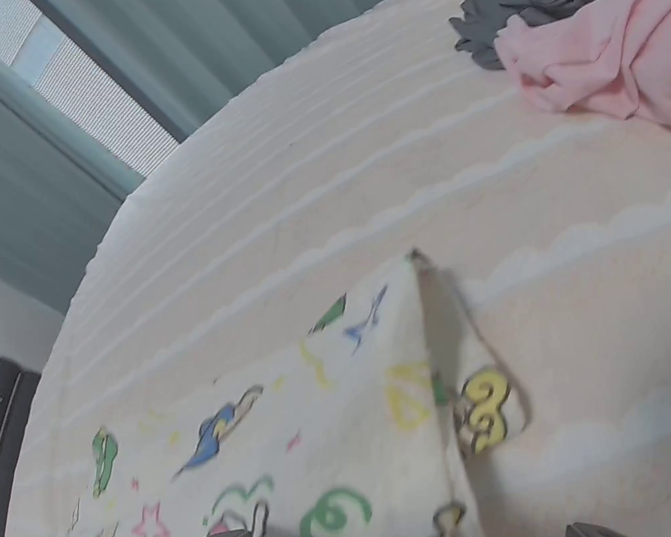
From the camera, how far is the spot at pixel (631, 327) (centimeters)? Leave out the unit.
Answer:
9.1
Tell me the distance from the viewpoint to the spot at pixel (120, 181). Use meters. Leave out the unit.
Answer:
1.545
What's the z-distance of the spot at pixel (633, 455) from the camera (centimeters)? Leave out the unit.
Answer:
6.8
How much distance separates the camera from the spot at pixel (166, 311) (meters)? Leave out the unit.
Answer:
0.334
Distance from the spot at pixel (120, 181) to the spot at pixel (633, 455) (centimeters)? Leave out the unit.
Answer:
189.9
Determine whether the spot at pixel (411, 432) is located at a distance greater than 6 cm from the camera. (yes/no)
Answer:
Yes.
